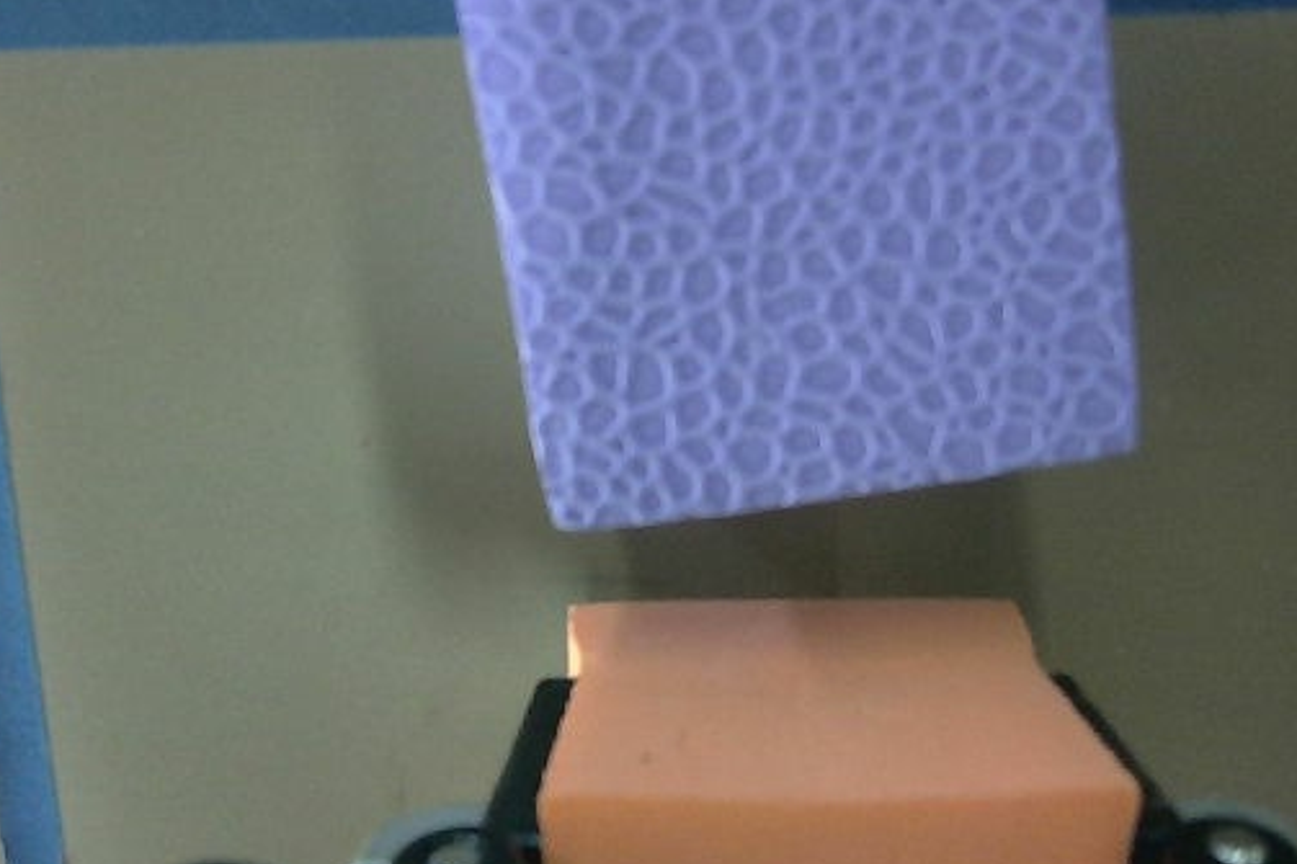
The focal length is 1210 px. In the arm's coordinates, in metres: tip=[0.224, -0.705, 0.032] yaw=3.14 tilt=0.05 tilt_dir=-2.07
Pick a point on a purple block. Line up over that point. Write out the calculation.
Purple block: at (795, 99)
Spot straight below the gripper: (809, 735)
Offset right in the picture ≈ -0.004 m
Offset up in the picture ≈ 0.077 m
Picture right, in the arm's axes = (cos(yaw), sin(yaw)) = (cos(3.14), sin(3.14)) = (-1.000, 0.002)
Picture up, in the arm's axes = (-sin(yaw), cos(yaw)) = (-0.002, -1.000)
Move = offset right · picture right + offset up · picture up = -0.004 · (-1.000, 0.002) + 0.077 · (-0.002, -1.000) = (0.004, -0.077) m
Target = tip + move = (0.224, -0.705) + (0.004, -0.077) = (0.228, -0.782) m
Length of the move = √(0.004² + (-0.077)²) = 0.077 m
Already lined up (within 0.02 m)? 0.077 ≥ 0.02, so no
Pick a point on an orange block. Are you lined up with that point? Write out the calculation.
Orange block: at (836, 831)
Spot straight below the gripper: (809, 735)
Offset right in the picture ≈ -0.001 m
Offset up in the picture ≈ 0.010 m (as if seen from straight overhead; perspective puts the point's pixel below the landing spot)
Picture right, in the arm's axes = (cos(yaw), sin(yaw)) = (cos(3.14), sin(3.14)) = (-1.000, 0.002)
Picture up, in the arm's axes = (-sin(yaw), cos(yaw)) = (-0.002, -1.000)
Move = offset right · picture right + offset up · picture up = -0.001 · (-1.000, 0.002) + 0.010 · (-0.002, -1.000) = (0.001, -0.010) m
Target = tip + move = (0.224, -0.705) + (0.001, -0.010) = (0.225, -0.715) m
Length of the move = √(0.001² + (-0.010)²) = 0.010 m
Lined up (within 0.02 m)? 0.010 < 0.02, so yes
